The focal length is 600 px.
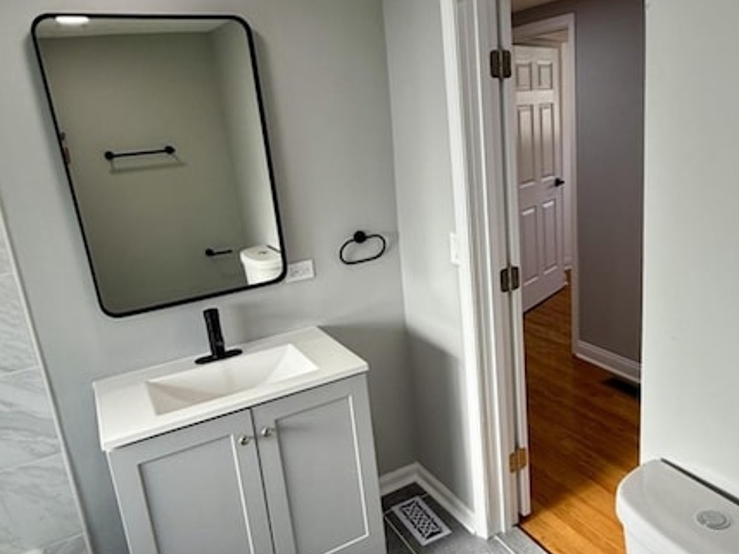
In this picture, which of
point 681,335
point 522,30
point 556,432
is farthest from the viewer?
point 522,30

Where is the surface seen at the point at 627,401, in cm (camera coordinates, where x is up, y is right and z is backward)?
(-67, 139, -307)

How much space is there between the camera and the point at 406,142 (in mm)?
2191

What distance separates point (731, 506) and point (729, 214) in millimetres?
538

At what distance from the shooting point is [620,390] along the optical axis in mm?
3189

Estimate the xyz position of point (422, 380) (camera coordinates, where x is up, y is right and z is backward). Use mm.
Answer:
(-428, 224, -2457)

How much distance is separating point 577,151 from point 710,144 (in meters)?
2.43

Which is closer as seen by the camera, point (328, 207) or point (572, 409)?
point (328, 207)

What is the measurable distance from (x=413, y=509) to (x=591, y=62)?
7.90 feet

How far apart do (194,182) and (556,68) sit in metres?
3.25

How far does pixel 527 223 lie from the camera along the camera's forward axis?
4.32m

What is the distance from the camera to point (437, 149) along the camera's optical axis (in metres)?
2.01

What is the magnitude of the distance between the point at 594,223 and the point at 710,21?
2443 mm

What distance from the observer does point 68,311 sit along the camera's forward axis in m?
1.97

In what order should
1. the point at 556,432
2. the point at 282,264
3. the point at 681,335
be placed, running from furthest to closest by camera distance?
the point at 556,432 → the point at 282,264 → the point at 681,335

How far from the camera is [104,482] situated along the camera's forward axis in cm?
210

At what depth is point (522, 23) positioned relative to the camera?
11.6 ft

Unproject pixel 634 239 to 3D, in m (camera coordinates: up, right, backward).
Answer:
(0.20, 1.41, -3.03)

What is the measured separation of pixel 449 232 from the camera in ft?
6.72

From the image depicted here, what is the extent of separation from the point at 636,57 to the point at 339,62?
1587mm

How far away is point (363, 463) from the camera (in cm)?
199

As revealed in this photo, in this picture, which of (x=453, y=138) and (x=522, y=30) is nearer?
(x=453, y=138)

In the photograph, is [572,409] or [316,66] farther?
[572,409]
